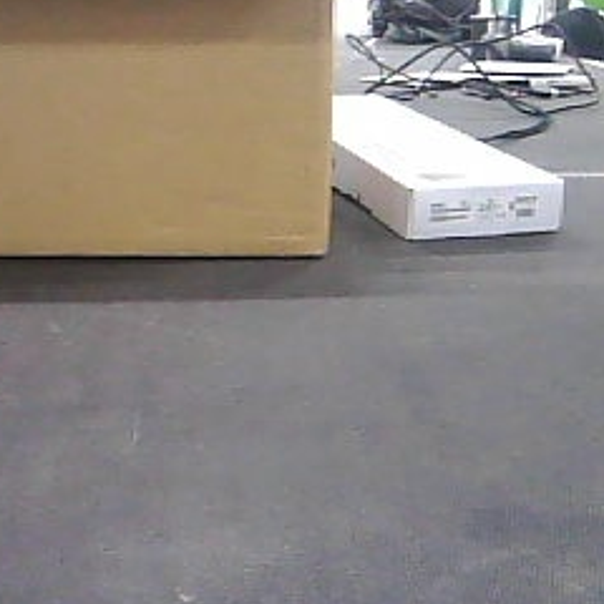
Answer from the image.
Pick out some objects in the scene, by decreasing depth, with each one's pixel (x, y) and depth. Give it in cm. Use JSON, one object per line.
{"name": "black cable", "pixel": [396, 81], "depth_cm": 209.9}
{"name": "white box", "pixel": [424, 177], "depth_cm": 108.0}

